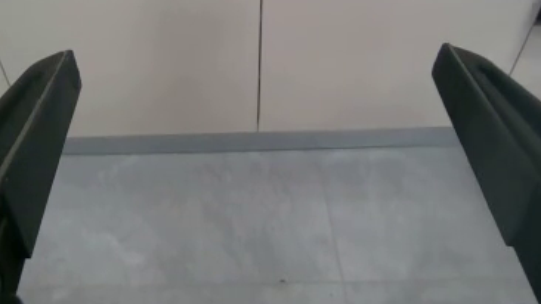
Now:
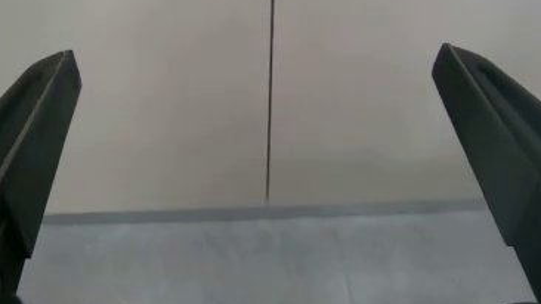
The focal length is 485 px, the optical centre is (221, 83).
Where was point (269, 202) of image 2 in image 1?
[260, 126]
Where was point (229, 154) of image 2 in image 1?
[226, 79]
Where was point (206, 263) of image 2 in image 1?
[204, 188]
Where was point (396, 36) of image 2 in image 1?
out of view
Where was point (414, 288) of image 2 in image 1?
[384, 207]
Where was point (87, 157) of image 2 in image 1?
[106, 80]
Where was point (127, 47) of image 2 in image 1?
out of view
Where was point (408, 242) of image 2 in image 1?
[380, 172]
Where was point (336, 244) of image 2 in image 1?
[317, 173]
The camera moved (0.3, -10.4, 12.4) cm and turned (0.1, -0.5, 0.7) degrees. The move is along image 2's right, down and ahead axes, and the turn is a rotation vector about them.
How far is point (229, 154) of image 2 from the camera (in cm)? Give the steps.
Same point in image 1: (226, 79)
Lens distortion: small
Without the rotation = (226, 79) rotated by (-0.1, 0.5, -0.7) degrees = (230, 80)
Shift in y = 80 - 154 = -74 px
Pixels from centre = 80 - 83 = -3 px
Depth = (focal length · move down - pixels from centre · move ahead) / shift = (485 · (-10.4) - (-3) · 12.4) / (-74) = (-5044 - (-37.2)) / (-74) = -5006.8 / (-74) = 67.7 cm
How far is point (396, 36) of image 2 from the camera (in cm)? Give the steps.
Same point in image 1: out of view, so can't triangulate
Estimated depth ≈ 52.4 cm
